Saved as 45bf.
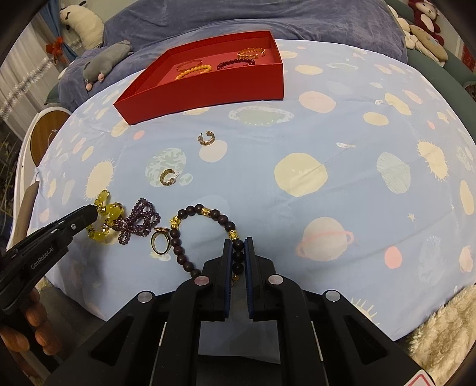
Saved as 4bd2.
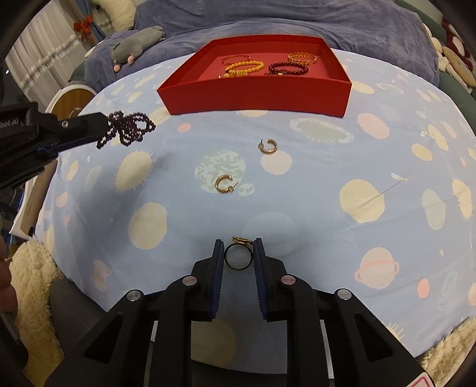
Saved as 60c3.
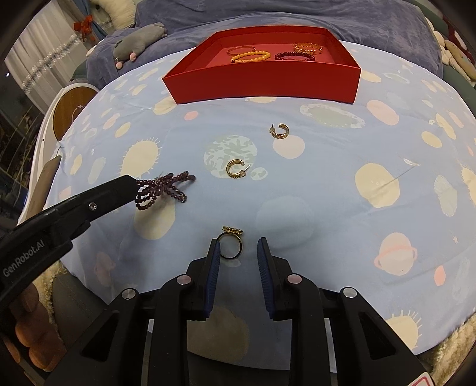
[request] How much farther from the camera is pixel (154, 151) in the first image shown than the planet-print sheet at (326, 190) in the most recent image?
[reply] 7 centimeters
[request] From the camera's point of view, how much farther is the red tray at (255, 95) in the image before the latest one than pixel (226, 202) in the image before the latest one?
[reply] 3 centimeters
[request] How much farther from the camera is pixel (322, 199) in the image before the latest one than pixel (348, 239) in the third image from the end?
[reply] 3 centimeters
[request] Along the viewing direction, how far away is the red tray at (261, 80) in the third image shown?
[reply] 17 centimeters
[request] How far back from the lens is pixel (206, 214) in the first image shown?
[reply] 15 centimeters
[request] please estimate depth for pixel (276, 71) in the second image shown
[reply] 24 centimeters
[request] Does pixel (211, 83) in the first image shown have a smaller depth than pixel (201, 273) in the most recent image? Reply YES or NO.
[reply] NO
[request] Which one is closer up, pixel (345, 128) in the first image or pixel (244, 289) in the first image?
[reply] pixel (244, 289) in the first image
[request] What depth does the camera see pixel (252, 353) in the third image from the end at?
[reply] 9 centimeters
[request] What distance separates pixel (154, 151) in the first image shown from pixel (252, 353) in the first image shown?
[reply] 22 centimeters
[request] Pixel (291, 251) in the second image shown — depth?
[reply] 13 centimeters
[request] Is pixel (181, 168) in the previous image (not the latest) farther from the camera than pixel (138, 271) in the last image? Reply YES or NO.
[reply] YES
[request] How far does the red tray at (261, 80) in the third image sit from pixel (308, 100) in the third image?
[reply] 6 centimeters
